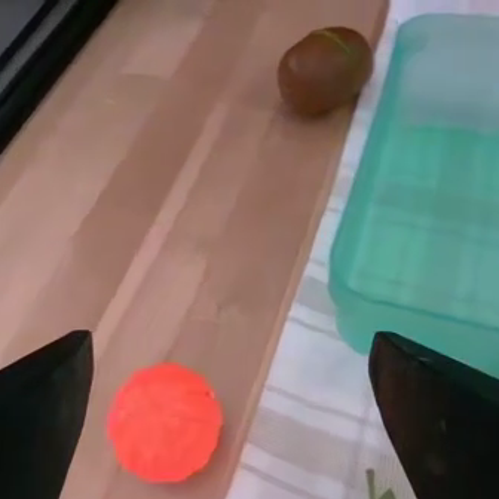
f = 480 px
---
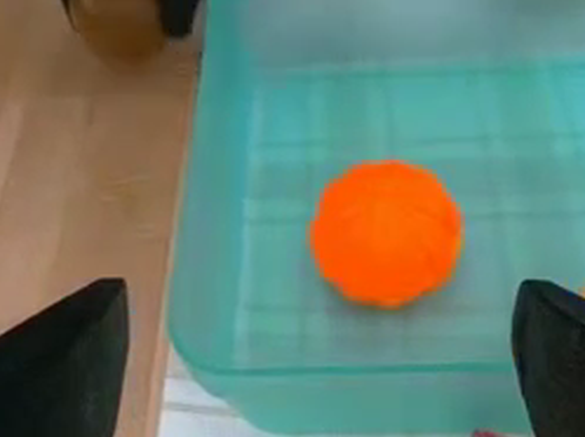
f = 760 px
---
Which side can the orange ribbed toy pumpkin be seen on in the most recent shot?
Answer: right
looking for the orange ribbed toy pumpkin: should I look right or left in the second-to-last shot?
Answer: left
